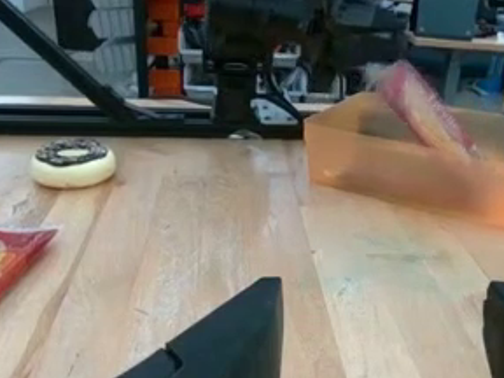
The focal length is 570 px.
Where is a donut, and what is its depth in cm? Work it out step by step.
Position in the image: (72, 161)
Edge pixels: (32, 163), (114, 163)
Span in the image = 114 - 32 = 82 px
Actual span ~ 8.0 cm
Distance = focal length * actual span / span in the image = 570 * 8.0 / 82 = 55.6 cm
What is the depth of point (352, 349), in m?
0.381
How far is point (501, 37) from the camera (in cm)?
243.3
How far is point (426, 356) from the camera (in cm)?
38.1
